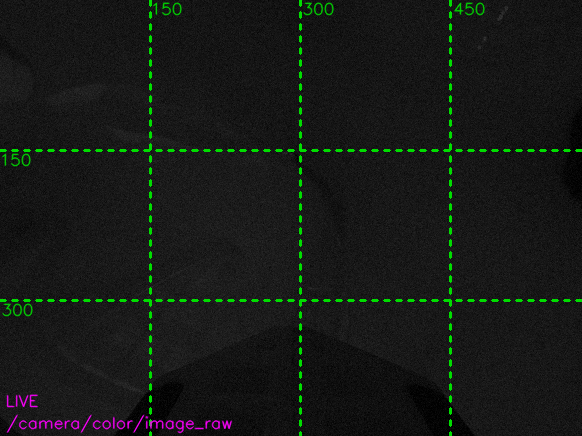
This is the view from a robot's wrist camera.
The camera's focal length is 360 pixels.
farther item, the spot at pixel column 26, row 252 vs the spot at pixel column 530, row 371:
the spot at pixel column 530, row 371
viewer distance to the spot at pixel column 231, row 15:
25.3 centimetres
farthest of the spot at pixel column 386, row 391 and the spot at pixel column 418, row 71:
the spot at pixel column 418, row 71
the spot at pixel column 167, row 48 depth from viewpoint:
26.3 centimetres
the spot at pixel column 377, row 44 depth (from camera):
23.9 centimetres
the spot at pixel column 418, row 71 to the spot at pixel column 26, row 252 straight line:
23.8 centimetres
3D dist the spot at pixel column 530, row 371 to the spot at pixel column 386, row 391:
24.3 centimetres
